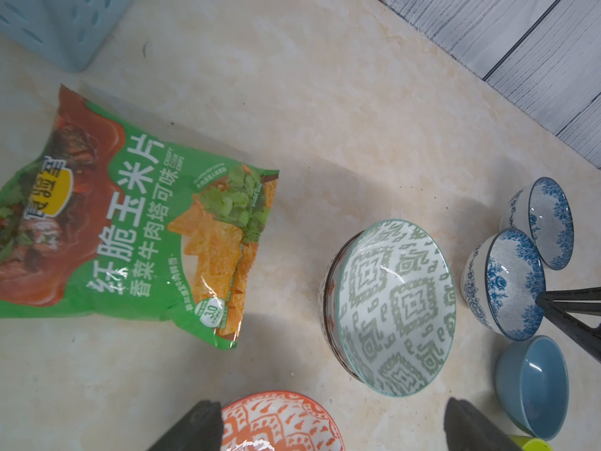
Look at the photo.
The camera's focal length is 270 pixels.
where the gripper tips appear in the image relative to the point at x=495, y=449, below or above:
above
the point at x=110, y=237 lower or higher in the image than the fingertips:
higher
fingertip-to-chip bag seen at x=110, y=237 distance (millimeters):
142
